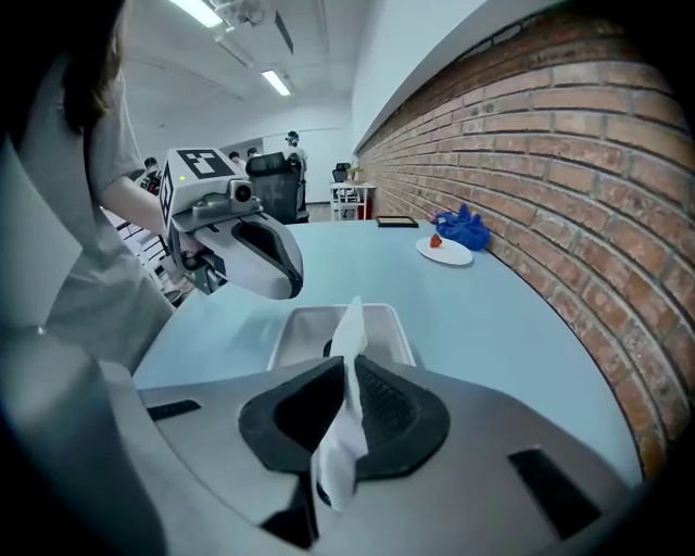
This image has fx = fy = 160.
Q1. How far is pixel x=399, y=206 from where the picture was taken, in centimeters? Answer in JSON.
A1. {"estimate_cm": 120.9}

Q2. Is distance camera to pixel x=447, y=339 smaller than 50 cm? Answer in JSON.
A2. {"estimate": true}

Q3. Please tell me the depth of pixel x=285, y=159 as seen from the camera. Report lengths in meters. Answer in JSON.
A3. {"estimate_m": 1.092}

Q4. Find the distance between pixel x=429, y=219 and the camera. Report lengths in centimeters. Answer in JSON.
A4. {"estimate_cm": 62.7}

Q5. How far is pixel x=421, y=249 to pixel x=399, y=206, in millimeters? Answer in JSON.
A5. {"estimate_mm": 954}

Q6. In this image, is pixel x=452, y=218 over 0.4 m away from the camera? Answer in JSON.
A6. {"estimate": true}

